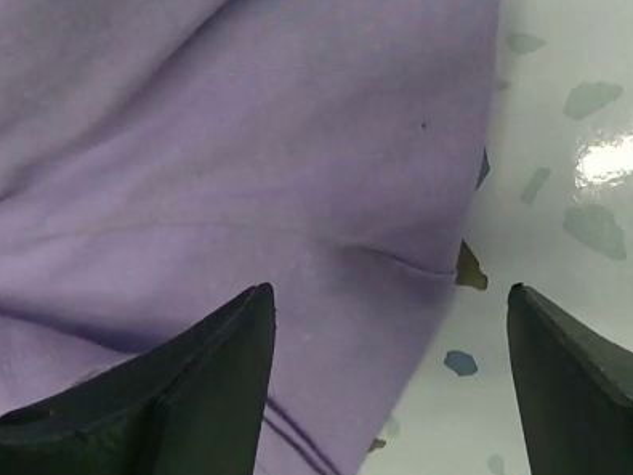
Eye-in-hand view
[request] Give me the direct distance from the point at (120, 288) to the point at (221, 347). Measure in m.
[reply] 0.10
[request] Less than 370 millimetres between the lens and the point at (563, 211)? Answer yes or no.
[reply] yes
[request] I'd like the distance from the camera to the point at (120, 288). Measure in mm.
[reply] 194
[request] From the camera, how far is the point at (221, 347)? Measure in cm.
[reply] 11
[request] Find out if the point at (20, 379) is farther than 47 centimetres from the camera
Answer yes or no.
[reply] no
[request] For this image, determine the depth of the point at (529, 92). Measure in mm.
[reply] 148
